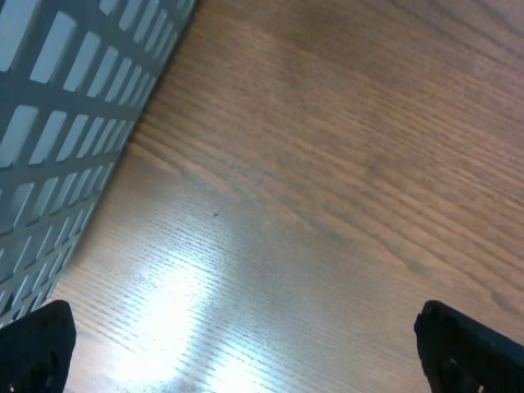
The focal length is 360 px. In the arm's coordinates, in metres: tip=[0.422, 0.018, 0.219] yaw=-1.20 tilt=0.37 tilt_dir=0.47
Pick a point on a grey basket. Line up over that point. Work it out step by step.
Grey basket: pixel (24, 75)
Spot straight below the gripper: (250, 212)
Gap right in the image: about -0.076 m
Gap up in the image: about 0.074 m
Image right, in the arm's axes = (cos(yaw), sin(yaw)) = (cos(-1.20), sin(-1.20)) = (0.362, -0.932)
Image up, in the arm's axes = (-sin(yaw), cos(yaw)) = (0.932, 0.362)
Move = gap right * image right + gap up * image up = -0.076 * (0.362, -0.932) + 0.074 * (0.932, 0.362) = (0.041, 0.098) m
Goal = tip + move = (0.422, 0.018) + (0.041, 0.098) = (0.463, 0.116) m
Length of the move = sqrt(0.041^2 + 0.098^2) = 0.106 m
Lined up before the move (within 0.02 m)? 0.106 >= 0.02, so no
